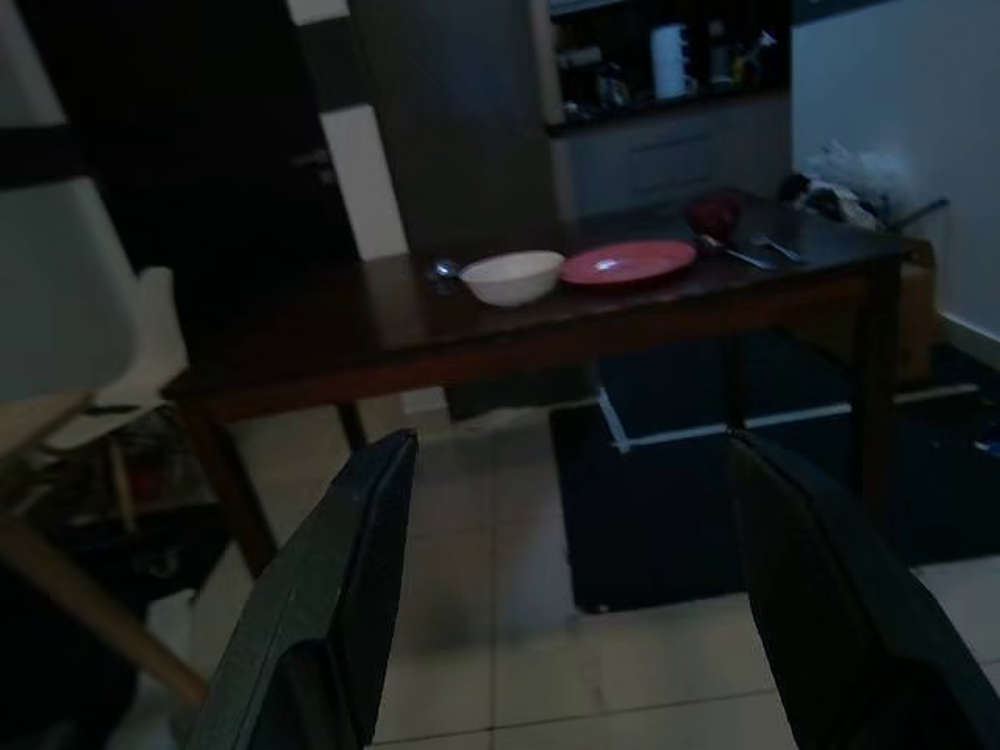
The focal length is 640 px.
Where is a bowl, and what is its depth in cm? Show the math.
Position in the image: (497, 288)
Endpoints: (469, 285), (558, 273)
Apparent size = √((558 − 469)² + (285 − 273)²) = 90 px
True size ≈ 12.4 cm
Distance from the camera = focal length × true size / apparent size = 640 × 12.4 / 90 = 88.2 cm
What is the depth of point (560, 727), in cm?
100.5
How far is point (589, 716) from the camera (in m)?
1.01
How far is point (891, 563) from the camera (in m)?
0.07
